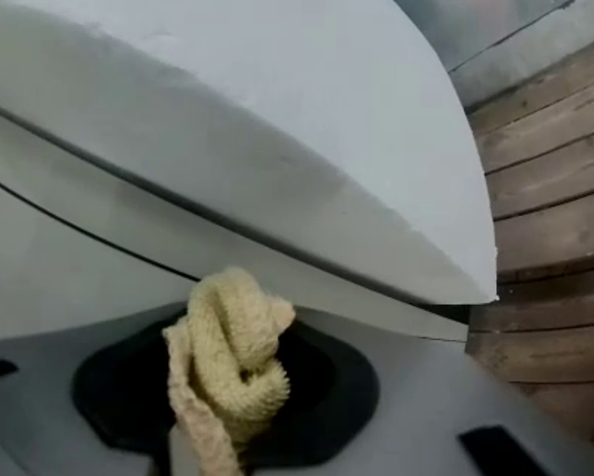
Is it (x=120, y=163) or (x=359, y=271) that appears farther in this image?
(x=359, y=271)

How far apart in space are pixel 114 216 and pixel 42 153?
0.168 ft

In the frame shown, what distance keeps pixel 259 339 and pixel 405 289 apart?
0.572 ft

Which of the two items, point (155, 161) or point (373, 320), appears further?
point (373, 320)

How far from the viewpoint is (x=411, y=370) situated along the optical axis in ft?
0.773

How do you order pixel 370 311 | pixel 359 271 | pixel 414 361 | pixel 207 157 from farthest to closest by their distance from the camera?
pixel 414 361
pixel 370 311
pixel 359 271
pixel 207 157

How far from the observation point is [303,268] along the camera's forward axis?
15.2 cm

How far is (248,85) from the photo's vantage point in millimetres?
46

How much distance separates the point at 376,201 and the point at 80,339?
14.4cm

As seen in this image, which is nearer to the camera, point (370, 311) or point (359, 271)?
point (359, 271)

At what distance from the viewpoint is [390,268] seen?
155 millimetres

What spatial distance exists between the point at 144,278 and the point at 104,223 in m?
0.033

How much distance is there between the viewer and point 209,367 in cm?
7.7

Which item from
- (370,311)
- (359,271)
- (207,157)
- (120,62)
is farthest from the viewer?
(370,311)

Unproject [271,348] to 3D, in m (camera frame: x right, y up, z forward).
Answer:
(-0.009, -0.044, 0.088)

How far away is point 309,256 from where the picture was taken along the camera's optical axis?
155 mm

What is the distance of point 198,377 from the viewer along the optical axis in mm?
76

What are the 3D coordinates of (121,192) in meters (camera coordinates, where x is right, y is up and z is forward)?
(-0.083, 0.019, 0.083)

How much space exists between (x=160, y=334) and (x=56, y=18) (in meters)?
0.103

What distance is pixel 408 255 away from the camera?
12.3cm

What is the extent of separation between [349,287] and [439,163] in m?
0.106

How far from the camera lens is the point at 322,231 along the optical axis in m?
0.112

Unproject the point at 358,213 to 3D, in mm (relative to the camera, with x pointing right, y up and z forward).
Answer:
(23, 9, 87)
